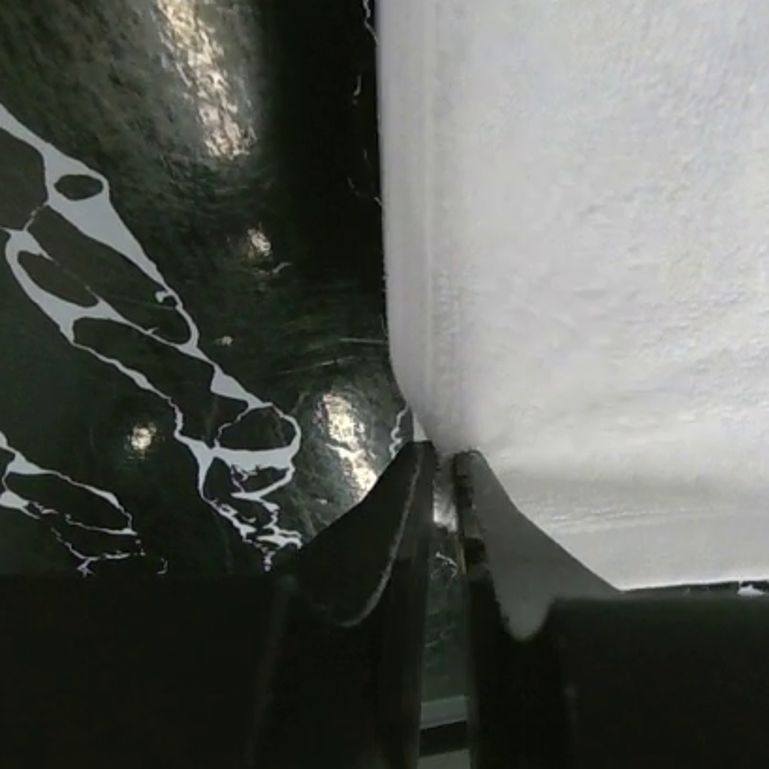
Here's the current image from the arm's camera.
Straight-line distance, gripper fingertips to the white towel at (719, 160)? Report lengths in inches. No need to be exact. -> About 3 inches.
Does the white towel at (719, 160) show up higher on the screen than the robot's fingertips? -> Yes.
